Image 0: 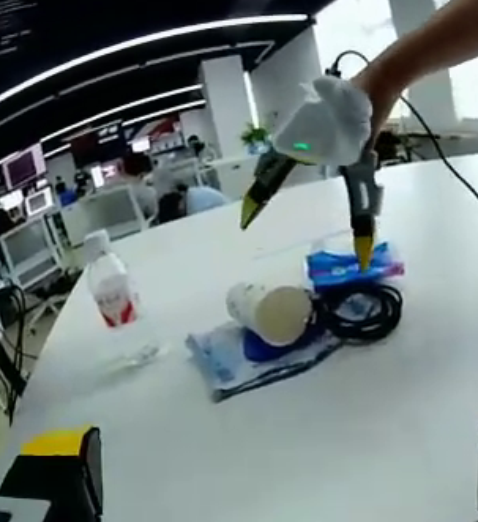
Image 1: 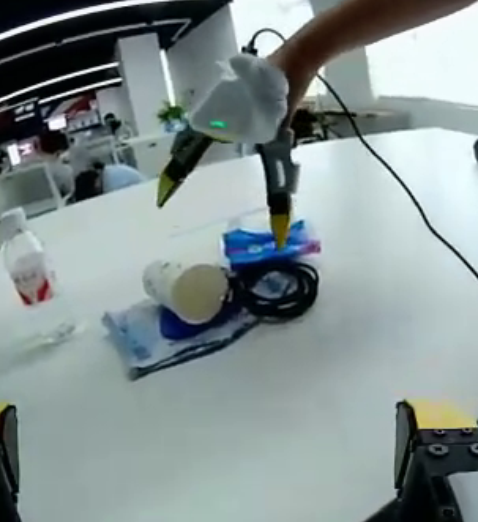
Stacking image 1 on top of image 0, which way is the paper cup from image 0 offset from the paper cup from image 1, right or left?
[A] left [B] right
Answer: B
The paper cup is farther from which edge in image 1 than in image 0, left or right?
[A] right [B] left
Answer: A
